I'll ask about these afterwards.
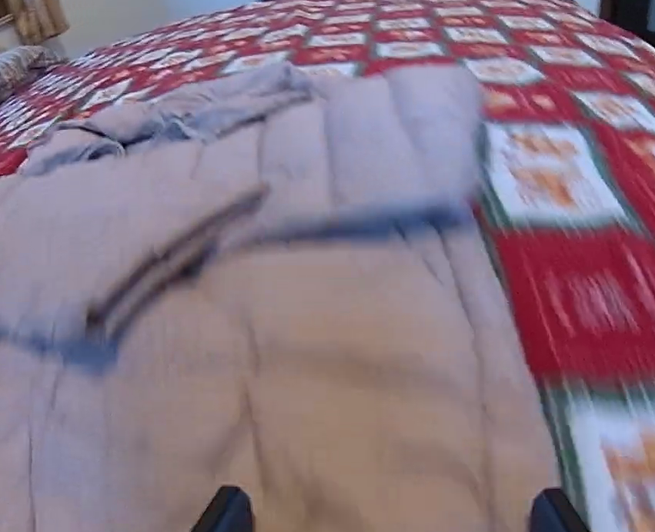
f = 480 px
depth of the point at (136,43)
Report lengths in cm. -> 115.6
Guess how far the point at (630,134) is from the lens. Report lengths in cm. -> 31.8
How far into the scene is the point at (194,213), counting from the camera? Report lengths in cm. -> 22.7
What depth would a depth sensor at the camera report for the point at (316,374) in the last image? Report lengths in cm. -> 15.9
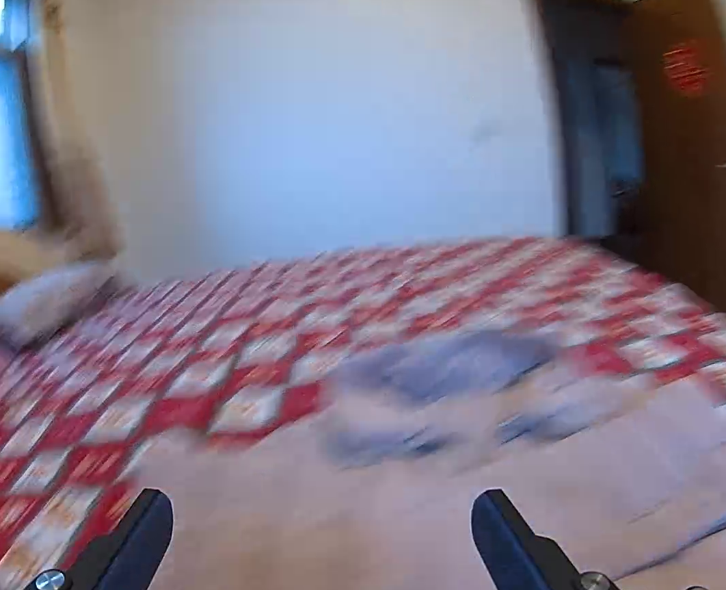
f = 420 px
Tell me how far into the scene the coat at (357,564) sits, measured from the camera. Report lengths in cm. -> 22.5
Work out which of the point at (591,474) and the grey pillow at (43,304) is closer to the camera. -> point at (591,474)
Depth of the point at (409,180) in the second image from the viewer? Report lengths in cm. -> 217.2
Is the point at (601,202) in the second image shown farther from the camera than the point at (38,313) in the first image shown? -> yes
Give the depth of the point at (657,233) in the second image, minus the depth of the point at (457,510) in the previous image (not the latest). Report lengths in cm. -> 220.1
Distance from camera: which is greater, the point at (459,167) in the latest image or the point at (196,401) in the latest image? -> point at (459,167) in the latest image
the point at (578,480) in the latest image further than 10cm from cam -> yes
